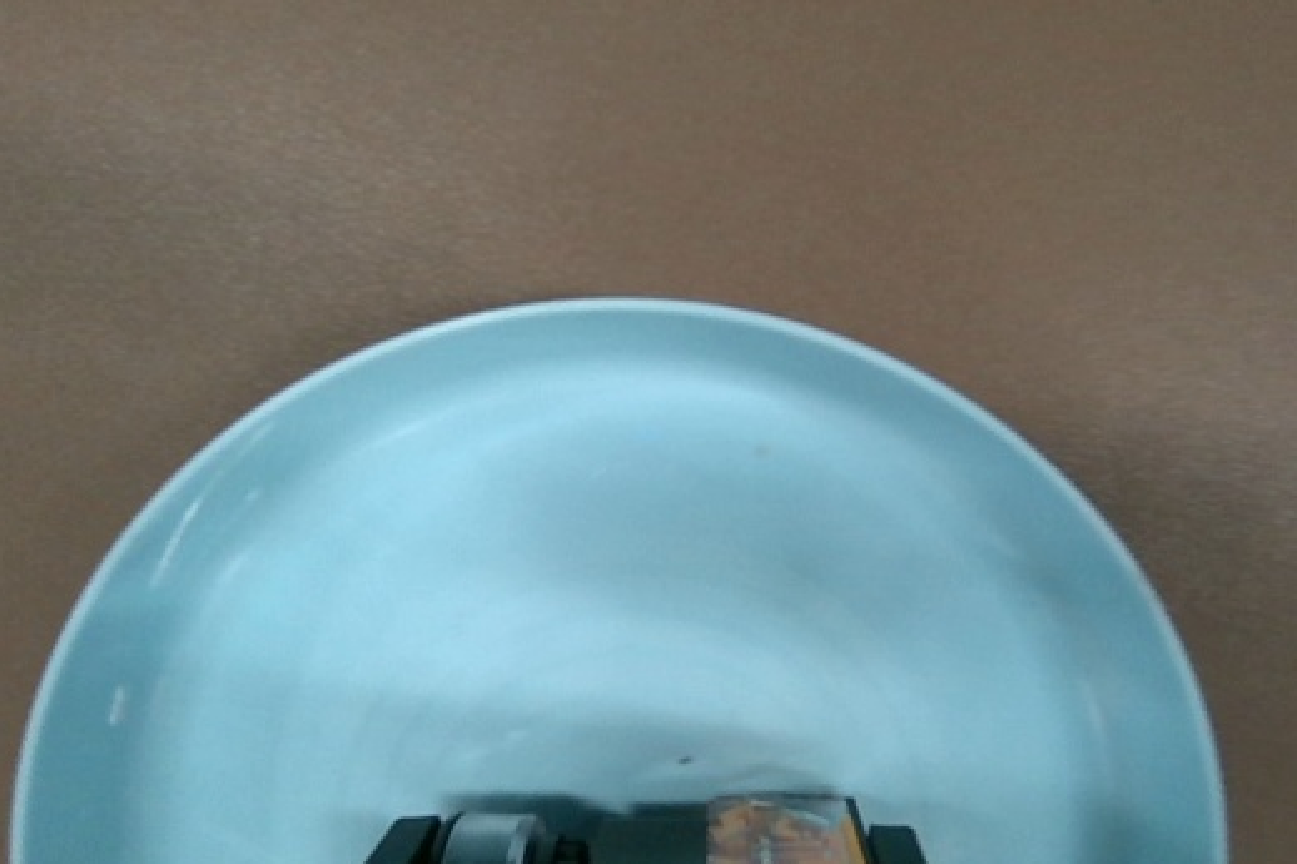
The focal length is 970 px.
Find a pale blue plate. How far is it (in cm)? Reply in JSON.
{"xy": [609, 552], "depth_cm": 15.4}
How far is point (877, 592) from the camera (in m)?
0.157
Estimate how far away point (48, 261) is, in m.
0.148
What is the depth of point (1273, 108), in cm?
15.2
